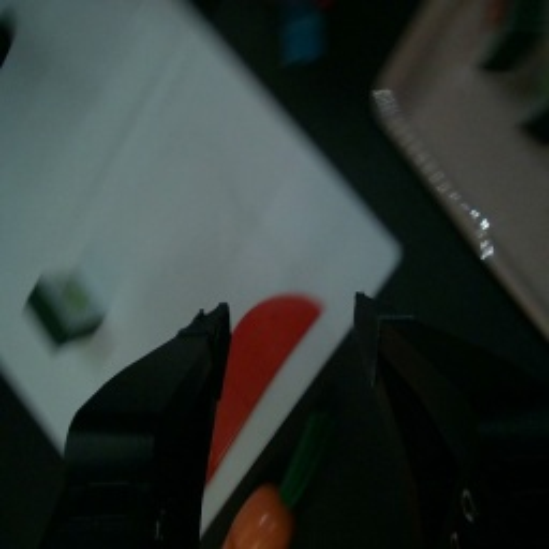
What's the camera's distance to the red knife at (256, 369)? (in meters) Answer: 0.253 meters
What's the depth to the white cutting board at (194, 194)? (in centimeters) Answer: 25.3 centimeters
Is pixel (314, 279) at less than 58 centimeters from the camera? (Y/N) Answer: Y
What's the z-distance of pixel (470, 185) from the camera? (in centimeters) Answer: 22.2 centimeters
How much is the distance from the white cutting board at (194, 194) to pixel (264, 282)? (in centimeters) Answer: 7.3 centimeters
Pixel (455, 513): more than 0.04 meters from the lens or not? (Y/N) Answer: Y
